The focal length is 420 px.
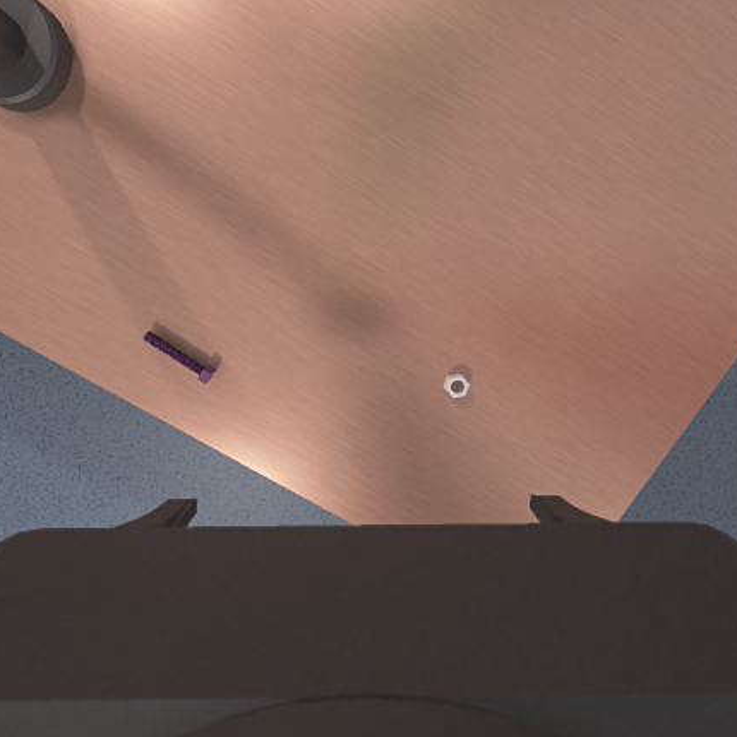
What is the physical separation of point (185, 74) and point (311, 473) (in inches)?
14.40

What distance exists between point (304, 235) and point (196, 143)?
118 mm

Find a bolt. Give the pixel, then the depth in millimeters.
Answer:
[180, 357], 366 millimeters

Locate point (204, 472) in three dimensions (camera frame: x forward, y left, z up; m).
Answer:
(1.135, 0.445, -0.271)

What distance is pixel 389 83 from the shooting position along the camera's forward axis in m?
0.334

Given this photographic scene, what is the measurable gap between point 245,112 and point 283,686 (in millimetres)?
398

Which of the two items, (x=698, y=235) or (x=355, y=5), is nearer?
(x=355, y=5)

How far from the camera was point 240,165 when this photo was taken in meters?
0.344

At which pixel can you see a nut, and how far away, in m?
[461, 389], 0.385 m

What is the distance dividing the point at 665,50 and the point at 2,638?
0.504 m

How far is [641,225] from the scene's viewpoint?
366 millimetres

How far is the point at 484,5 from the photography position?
32.4 cm

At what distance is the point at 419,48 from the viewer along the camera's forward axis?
0.330 metres

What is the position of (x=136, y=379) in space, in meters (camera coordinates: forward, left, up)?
(0.380, 0.215, -0.008)

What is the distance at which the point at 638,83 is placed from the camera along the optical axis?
341 millimetres

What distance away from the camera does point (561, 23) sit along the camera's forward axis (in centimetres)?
32.9

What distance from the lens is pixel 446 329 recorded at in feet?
1.247
